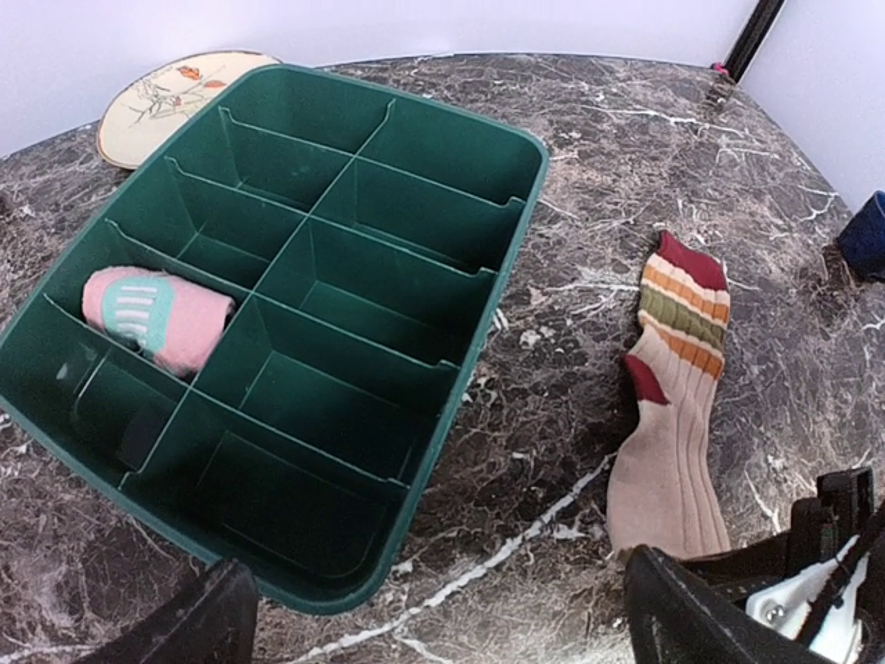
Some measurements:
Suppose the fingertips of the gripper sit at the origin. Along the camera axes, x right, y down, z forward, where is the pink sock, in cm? (-13.7, -6.3, 13.2)
